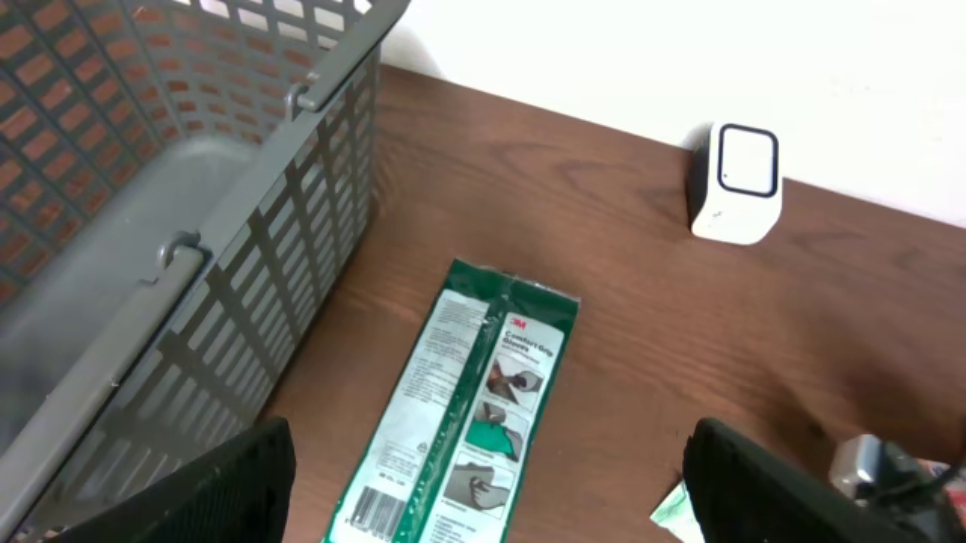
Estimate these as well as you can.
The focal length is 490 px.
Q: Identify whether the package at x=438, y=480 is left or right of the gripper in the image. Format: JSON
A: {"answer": "left"}
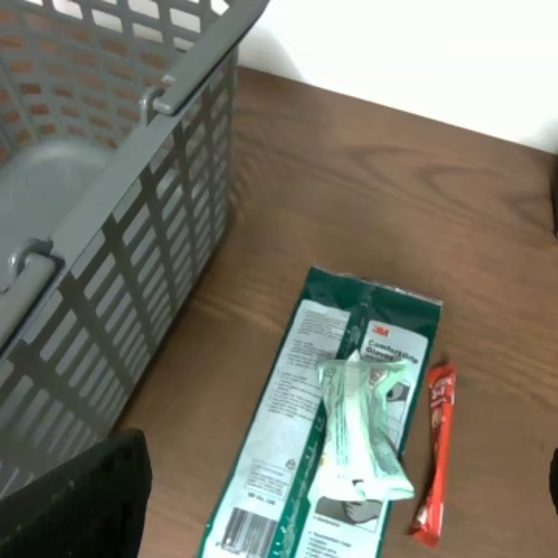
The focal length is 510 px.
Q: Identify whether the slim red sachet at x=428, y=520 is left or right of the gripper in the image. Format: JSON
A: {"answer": "right"}
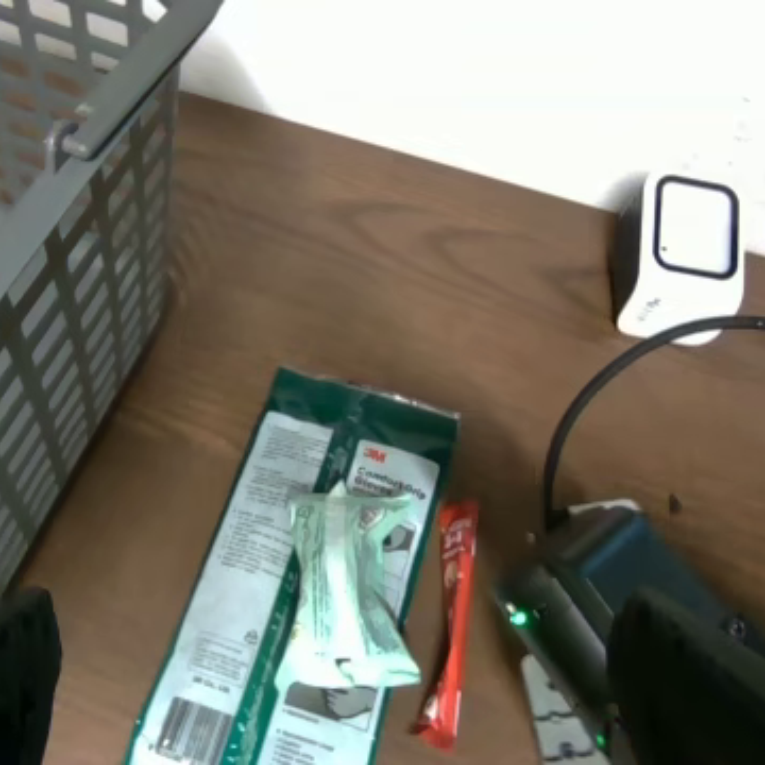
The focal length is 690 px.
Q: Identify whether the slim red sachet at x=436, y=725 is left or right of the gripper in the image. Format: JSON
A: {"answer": "right"}
